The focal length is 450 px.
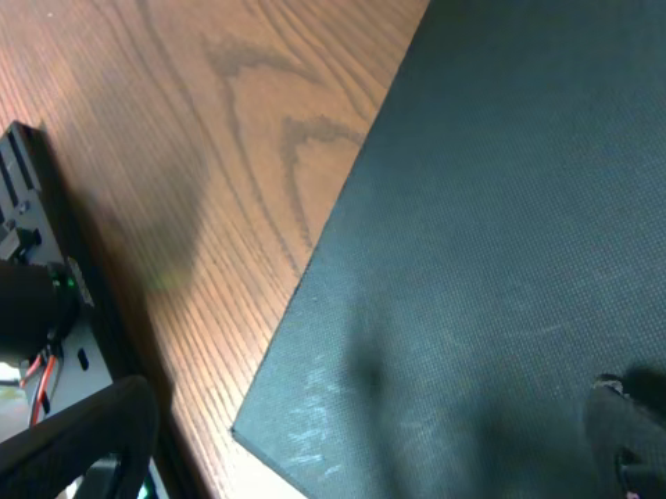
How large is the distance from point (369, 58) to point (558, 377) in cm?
21.3

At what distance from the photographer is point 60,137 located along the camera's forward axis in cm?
40.6

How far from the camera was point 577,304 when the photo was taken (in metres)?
0.103

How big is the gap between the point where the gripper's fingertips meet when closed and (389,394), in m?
0.029

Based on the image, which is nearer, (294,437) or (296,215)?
(294,437)

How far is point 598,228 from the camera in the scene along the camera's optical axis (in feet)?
0.342

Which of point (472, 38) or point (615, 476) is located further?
point (472, 38)

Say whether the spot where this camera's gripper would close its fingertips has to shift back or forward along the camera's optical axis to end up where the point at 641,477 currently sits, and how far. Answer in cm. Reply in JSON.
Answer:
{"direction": "back", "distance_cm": 2.3}

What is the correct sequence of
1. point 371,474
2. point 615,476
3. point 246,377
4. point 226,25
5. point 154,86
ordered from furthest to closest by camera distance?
point 154,86 > point 226,25 > point 246,377 > point 371,474 > point 615,476

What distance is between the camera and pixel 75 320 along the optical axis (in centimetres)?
29.3

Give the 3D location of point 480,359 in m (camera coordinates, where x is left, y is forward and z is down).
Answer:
(-0.038, 0.112, 0.028)

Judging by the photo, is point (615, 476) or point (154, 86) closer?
point (615, 476)

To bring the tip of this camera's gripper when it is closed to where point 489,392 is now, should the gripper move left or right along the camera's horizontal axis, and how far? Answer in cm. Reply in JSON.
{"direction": "right", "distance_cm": 3.2}

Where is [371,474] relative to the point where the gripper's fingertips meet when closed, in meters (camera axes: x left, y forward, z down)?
(-0.004, 0.025, 0.026)

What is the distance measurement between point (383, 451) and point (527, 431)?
3.8 cm

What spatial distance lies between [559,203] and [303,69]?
0.700 feet

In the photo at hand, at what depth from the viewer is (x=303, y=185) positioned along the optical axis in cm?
26.2

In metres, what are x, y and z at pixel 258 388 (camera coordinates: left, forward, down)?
(0.023, 0.144, 0.044)

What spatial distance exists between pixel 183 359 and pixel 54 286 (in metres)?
0.099

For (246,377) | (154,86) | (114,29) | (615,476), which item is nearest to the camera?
(615,476)

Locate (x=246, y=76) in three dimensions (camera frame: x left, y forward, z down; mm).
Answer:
(57, 306, -116)

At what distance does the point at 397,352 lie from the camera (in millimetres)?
123

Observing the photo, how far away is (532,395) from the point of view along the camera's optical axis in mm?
104

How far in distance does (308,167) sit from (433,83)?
13.5cm

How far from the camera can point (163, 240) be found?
1.021ft

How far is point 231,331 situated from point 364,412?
6.16 inches

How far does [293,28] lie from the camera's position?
11.59 inches
